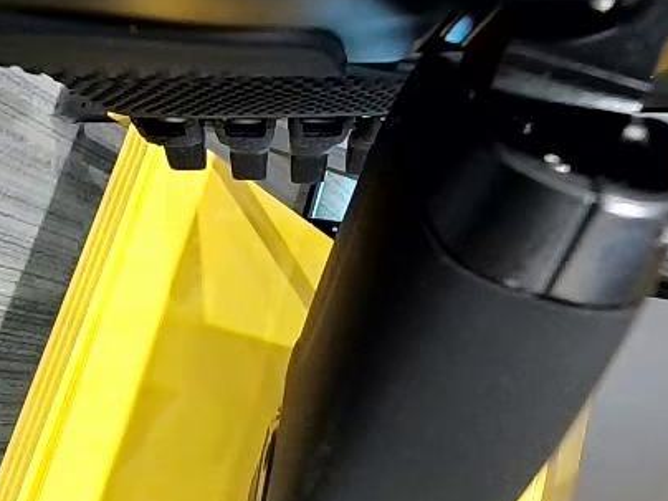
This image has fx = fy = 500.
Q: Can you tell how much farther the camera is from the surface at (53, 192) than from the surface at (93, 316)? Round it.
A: 0.11 m
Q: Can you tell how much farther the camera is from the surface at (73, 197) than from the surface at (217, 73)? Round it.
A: 0.53 m
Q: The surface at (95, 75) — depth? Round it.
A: 0.06 m
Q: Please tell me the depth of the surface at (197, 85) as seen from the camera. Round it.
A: 0.07 m
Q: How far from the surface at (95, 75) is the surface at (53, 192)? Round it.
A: 0.59 m
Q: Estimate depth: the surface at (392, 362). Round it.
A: 0.07 m
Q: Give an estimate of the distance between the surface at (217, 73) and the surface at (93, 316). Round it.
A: 0.45 m
